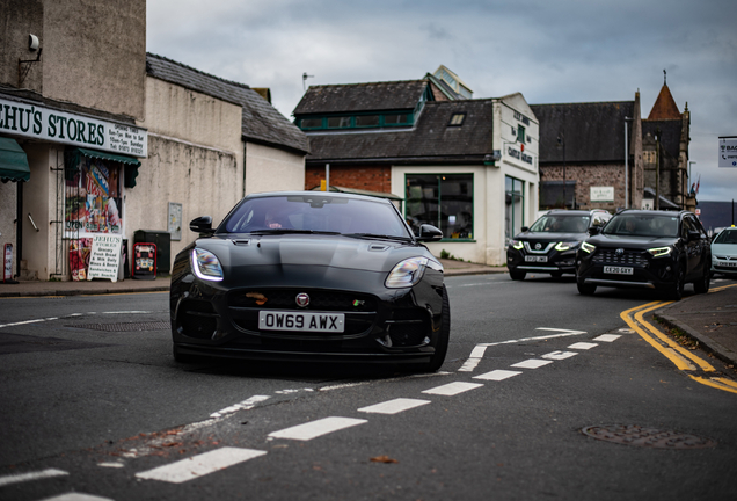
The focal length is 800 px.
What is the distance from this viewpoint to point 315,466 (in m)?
3.68

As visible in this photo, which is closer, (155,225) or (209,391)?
(209,391)

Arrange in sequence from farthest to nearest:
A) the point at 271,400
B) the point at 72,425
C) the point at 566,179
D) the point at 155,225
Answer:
the point at 566,179 > the point at 155,225 > the point at 271,400 > the point at 72,425

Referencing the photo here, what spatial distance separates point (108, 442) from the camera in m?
4.02

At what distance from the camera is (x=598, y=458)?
4.04 metres

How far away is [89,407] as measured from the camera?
4.81 meters

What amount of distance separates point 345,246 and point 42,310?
6.37 metres

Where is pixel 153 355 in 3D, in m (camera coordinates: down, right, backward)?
(0.93, -1.90, -7.06)

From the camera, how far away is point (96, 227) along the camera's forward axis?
20.0 meters

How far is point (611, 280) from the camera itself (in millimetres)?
15883

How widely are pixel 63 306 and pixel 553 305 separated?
8.13m

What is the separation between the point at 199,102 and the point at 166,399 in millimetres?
20621

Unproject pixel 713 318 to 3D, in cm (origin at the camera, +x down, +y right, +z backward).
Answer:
(97, 492, -1142)

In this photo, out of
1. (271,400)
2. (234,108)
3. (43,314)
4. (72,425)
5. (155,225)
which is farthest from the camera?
(234,108)

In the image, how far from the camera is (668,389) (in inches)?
250

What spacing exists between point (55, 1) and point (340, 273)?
15.7 meters

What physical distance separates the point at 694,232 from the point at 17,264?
15.1 meters

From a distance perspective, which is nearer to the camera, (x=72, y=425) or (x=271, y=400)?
(x=72, y=425)

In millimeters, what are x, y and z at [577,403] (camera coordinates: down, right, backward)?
(1057, 1451, -5551)

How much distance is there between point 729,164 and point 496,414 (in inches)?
448

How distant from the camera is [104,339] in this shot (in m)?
8.06

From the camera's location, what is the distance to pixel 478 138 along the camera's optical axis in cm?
3778

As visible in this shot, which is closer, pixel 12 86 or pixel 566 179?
pixel 12 86
